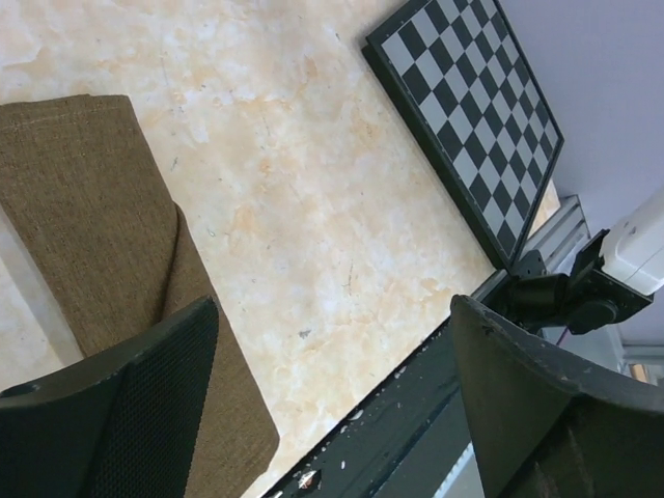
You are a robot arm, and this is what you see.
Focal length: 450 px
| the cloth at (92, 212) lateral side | left |
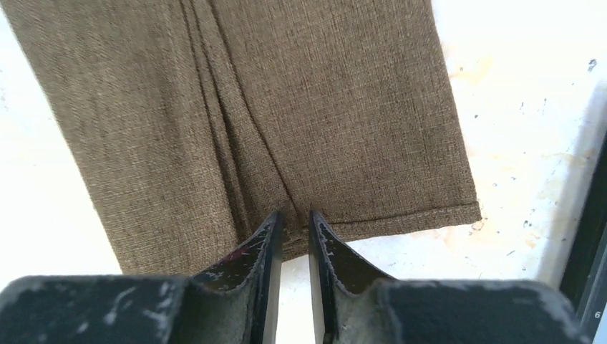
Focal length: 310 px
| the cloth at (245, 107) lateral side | left |
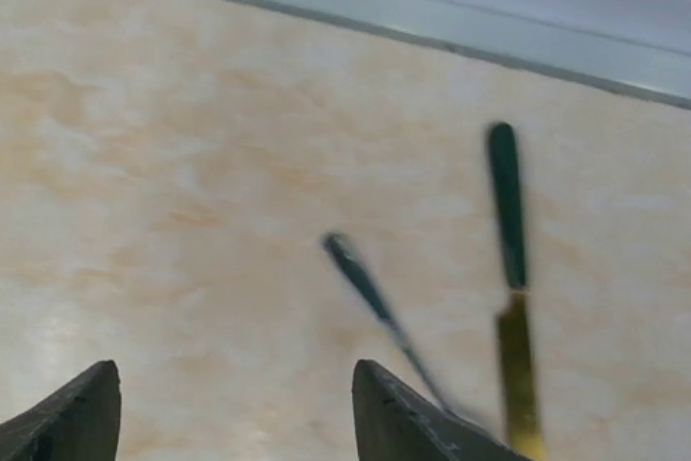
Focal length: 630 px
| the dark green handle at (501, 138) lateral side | right |
